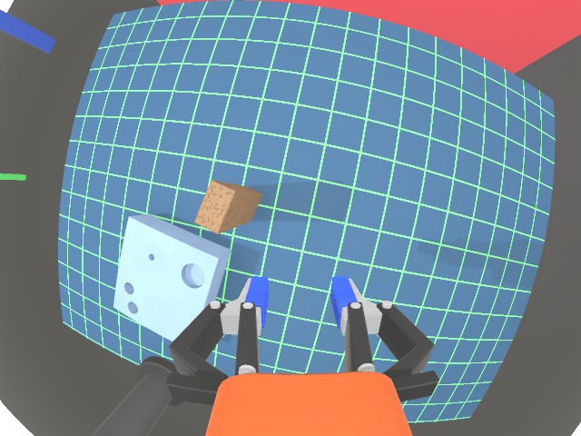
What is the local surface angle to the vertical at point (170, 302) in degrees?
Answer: 90
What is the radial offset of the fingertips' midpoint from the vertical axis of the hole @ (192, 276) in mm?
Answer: 123
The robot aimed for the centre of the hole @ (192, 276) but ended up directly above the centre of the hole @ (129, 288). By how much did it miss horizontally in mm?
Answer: 96
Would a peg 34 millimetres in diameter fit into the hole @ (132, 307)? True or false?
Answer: False
